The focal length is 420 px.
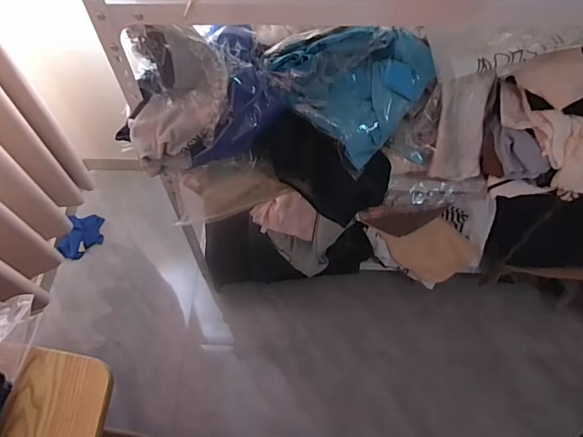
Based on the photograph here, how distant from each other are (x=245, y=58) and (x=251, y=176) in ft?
0.74

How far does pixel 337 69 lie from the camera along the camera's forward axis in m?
0.77

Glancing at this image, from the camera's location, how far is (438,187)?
92.1cm

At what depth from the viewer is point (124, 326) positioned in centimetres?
138.2

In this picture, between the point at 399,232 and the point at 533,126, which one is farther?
the point at 399,232

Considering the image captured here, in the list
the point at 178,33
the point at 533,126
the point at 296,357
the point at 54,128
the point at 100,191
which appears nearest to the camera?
the point at 178,33

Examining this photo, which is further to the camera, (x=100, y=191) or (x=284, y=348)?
(x=100, y=191)

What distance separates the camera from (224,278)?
1.36m

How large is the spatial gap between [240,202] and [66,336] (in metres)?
0.83

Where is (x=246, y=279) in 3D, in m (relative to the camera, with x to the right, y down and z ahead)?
(-0.144, 0.194, 1.330)

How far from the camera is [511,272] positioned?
1317mm

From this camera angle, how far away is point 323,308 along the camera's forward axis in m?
1.37

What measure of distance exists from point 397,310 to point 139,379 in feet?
2.75

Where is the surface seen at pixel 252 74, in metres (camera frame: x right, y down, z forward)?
(-0.070, -0.256, 0.742)

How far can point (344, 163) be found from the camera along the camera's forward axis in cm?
79.9

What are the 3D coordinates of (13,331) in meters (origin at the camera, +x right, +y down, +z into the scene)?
(-0.355, 0.144, 0.531)

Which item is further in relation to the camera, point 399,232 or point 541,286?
point 541,286

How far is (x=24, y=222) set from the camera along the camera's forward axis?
1123 millimetres

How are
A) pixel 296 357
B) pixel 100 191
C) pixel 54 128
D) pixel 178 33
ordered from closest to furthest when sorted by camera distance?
pixel 178 33
pixel 54 128
pixel 296 357
pixel 100 191

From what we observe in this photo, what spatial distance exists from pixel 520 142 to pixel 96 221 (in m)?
1.39

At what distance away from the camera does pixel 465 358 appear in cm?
134.0

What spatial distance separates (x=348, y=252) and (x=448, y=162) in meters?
0.53

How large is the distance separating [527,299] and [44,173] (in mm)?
1531
